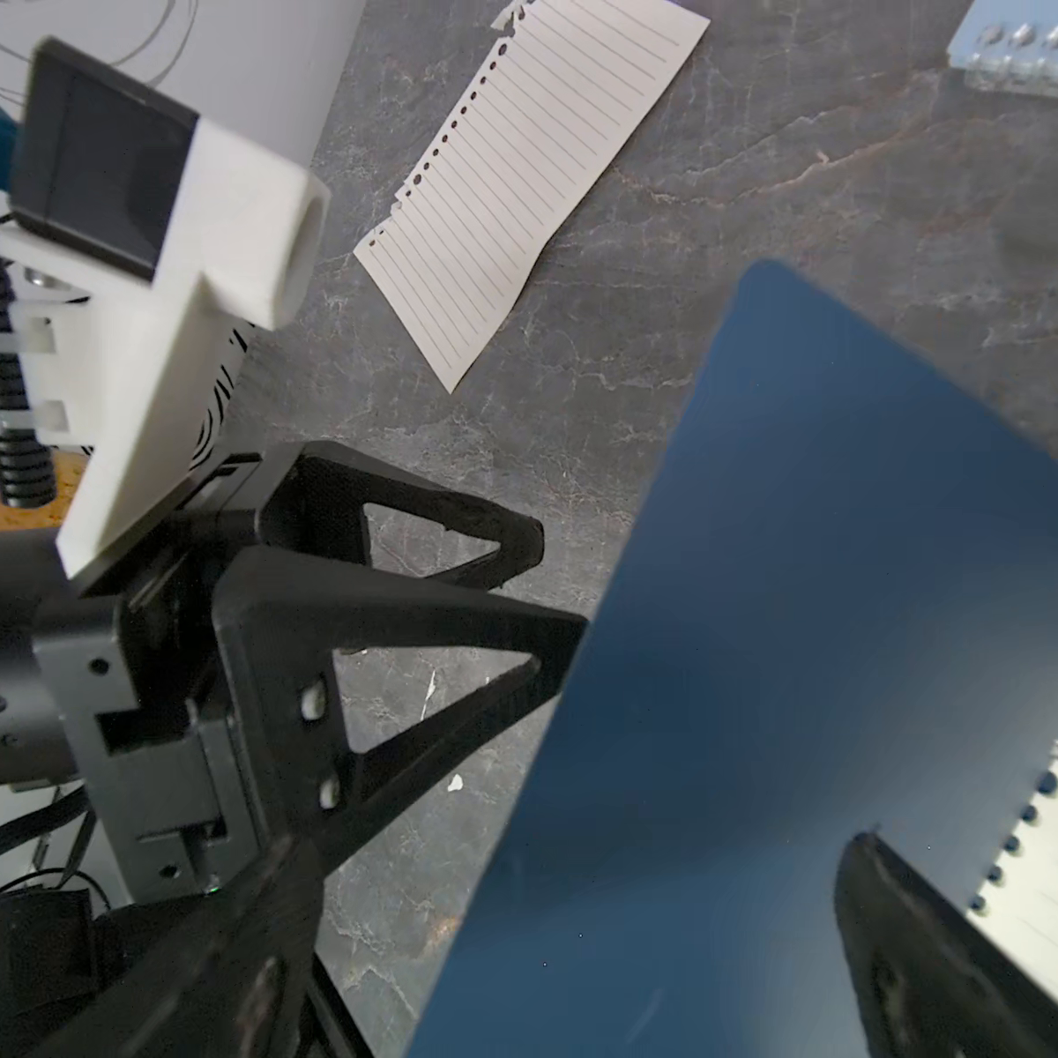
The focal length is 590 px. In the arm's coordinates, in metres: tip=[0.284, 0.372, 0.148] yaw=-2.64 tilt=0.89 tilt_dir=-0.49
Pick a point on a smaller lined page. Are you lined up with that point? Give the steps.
Smaller lined page: at (569, 82)
Going straight down, the gripper lands at: (799, 770)
Error right in the image ≈ -0.091 m
Error up in the image ≈ 0.315 m
Image right, in the arm's axes = (cos(yaw), sin(yaw)) = (cos(-2.64), sin(-2.64)) = (-0.877, -0.481)
Image up, in the arm's axes = (-sin(yaw), cos(yaw)) = (0.481, -0.877)
Move = error right * image right + error up * image up = -0.091 * (-0.877, -0.481) + 0.315 * (0.481, -0.877) = (0.231, -0.232) m
Goal = tip + move = (0.284, 0.372) + (0.231, -0.232) = (0.515, 0.140) m
Distance to move = sqrt(0.231^2 + (-0.232)^2) = 0.327 m
Lined up (within 0.02 m)? 0.327 >= 0.02, so no
